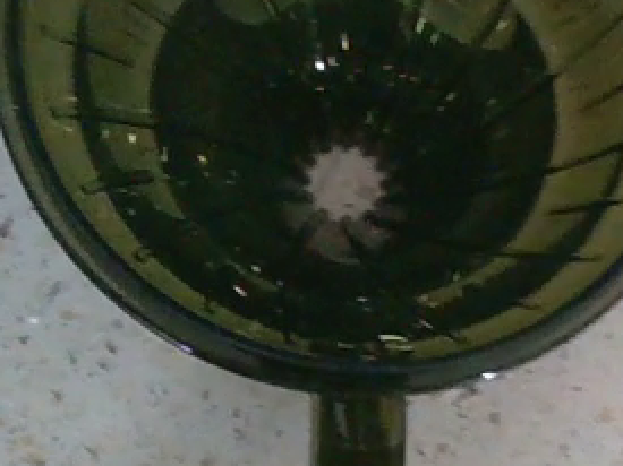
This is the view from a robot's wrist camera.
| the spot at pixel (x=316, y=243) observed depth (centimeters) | 19.8 |
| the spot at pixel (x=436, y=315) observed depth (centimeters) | 14.2 |
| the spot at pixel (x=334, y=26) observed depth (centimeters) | 18.3 |
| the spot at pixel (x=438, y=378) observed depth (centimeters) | 11.8 |
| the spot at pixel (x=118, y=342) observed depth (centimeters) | 20.2 |
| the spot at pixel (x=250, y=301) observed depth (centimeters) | 13.9 |
